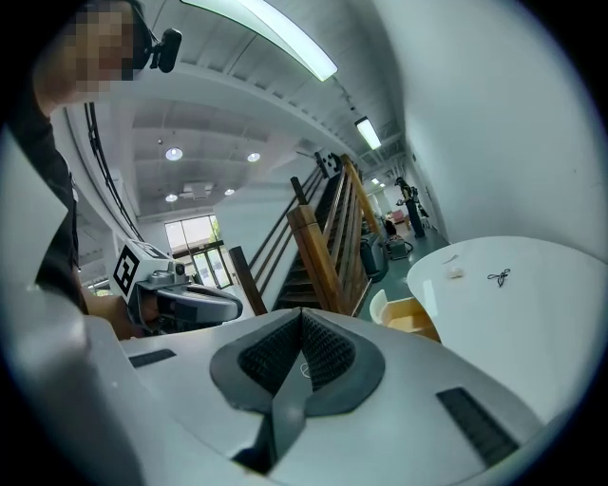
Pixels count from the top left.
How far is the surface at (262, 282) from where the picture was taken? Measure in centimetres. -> It's about 221.7 centimetres away.
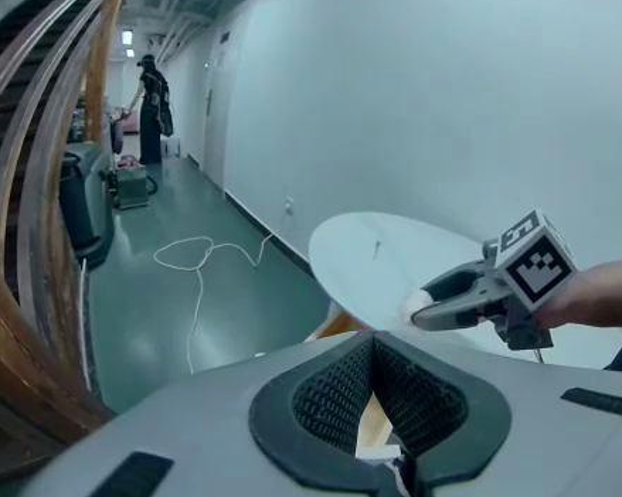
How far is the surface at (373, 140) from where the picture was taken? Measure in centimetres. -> It's about 89.0 centimetres away.
